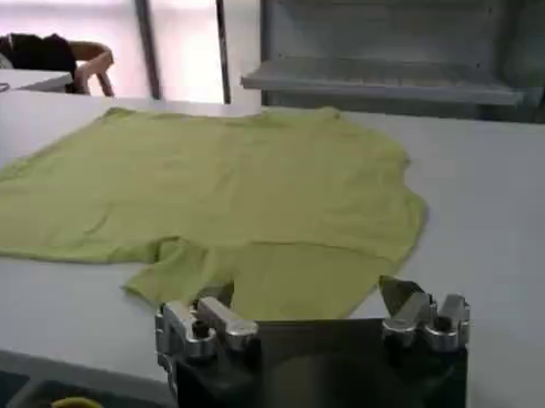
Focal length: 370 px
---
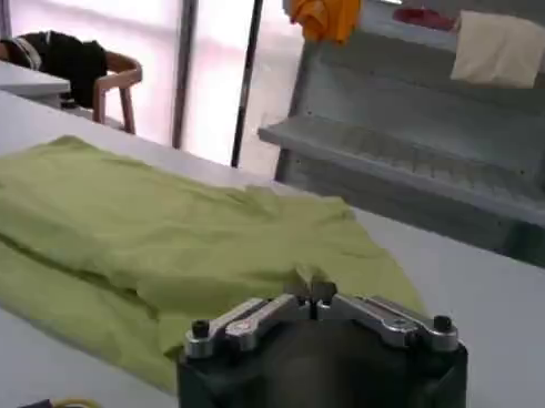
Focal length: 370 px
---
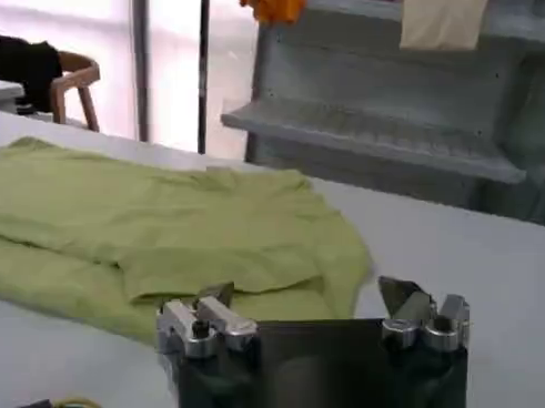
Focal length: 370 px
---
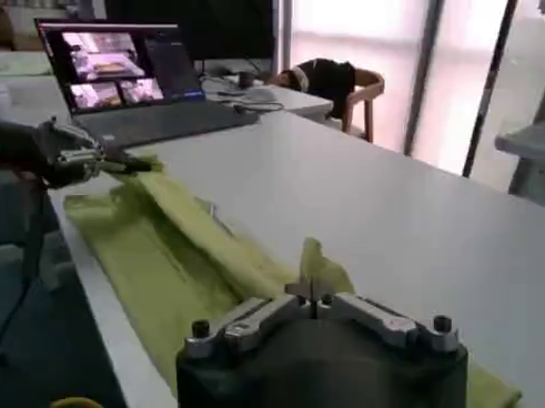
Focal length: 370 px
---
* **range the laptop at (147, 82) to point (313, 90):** 1269 millimeters
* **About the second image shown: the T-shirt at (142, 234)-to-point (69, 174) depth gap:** 96 millimeters
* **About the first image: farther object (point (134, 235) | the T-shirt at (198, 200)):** The T-shirt at (198, 200)
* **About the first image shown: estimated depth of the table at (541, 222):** 356 millimeters
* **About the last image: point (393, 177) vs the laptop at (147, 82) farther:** The laptop at (147, 82)
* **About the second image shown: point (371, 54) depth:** 1285 millimeters
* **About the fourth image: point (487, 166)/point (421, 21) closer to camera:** Point (487, 166)
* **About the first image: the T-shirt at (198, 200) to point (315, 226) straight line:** 138 millimeters
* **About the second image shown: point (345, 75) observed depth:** 1344 millimeters
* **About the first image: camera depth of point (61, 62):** 1868 millimeters
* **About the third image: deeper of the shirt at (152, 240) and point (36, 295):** The shirt at (152, 240)
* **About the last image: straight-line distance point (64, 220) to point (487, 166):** 1495 millimeters
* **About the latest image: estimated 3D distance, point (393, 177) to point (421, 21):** 1596 millimeters
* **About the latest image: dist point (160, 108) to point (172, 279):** 705 millimeters
